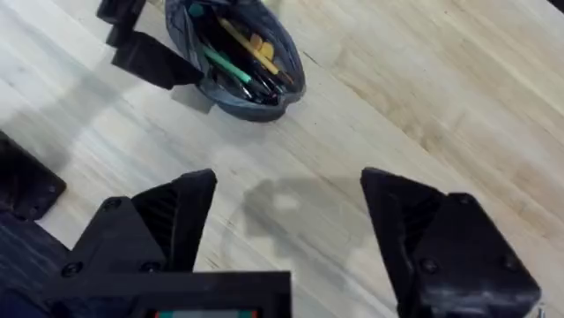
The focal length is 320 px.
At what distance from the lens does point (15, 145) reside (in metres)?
0.47

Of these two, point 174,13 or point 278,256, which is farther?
point 278,256

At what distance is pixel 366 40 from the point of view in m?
0.50

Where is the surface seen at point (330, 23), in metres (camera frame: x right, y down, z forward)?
(0.069, -0.204, 0.502)

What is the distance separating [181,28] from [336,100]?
0.804 feet

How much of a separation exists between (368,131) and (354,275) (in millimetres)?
219

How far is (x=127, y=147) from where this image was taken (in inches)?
19.06

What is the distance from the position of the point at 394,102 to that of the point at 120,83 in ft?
1.38

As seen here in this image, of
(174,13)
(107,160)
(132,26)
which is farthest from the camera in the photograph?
(107,160)

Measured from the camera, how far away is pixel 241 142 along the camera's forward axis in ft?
1.61

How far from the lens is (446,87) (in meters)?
0.50

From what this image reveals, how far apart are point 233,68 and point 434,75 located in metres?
0.31

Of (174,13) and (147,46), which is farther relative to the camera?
(174,13)

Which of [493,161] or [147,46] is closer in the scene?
[147,46]

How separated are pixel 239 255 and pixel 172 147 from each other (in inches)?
7.55

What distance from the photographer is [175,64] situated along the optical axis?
0.36 m

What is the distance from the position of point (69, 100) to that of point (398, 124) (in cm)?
50.2

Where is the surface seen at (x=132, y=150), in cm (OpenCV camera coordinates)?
(-23.0, -0.6, 48.4)

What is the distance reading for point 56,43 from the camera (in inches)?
19.19

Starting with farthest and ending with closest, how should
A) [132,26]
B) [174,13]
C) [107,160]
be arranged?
[107,160] > [174,13] > [132,26]

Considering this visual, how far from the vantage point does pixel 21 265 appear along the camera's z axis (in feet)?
4.16

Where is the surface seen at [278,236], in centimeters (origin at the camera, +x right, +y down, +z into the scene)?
(-1.1, 12.3, 48.5)

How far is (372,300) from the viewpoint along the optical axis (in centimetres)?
48.5
